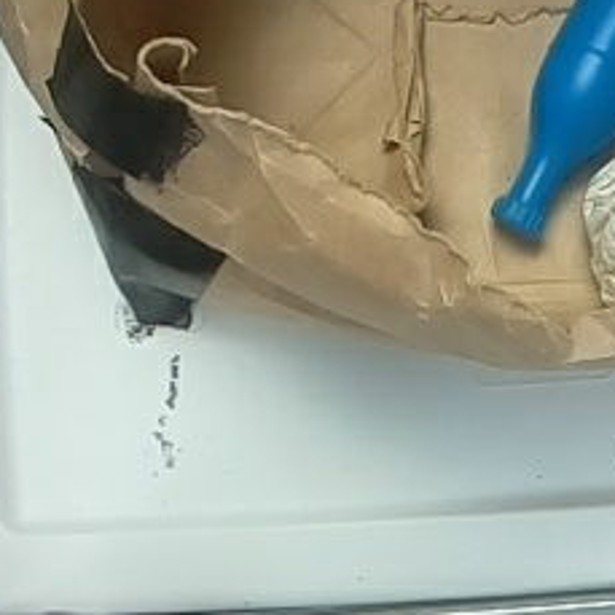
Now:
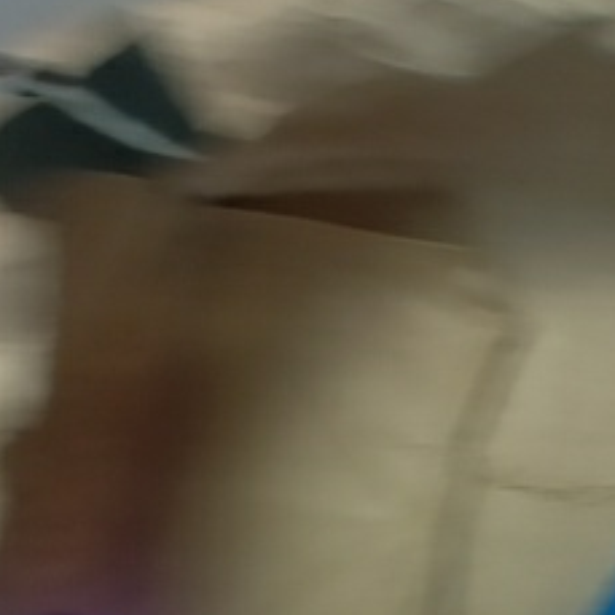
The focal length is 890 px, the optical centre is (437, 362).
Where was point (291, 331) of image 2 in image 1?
out of view
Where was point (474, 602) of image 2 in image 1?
[444, 107]
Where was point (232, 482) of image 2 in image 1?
[235, 58]
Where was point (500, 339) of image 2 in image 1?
out of view
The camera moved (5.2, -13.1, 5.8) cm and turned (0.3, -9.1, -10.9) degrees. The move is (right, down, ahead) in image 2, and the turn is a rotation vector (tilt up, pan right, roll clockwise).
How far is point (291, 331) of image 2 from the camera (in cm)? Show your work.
In image 1: out of view, so can't triangulate
Depth by eye ≈ 22.8 cm
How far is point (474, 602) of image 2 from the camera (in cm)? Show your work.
In image 1: (444, 107)
Lens distortion: small
With the camera's turn undone = (444, 107) rotated by (-0.3, 9.1, 10.9) degrees = (635, 127)
Parallax in y = 127 - 602 = -475 px
Pixels from centre = 127 - 362 = -235 px
Depth = (focal length * move down - pixels from centre * move ahead) / parallax = (890 * (-13.1) - (-235) * 5.8) / (-475) = (-11659 - (-1363)) / (-475) = -10296 / (-475) = 21.7 cm
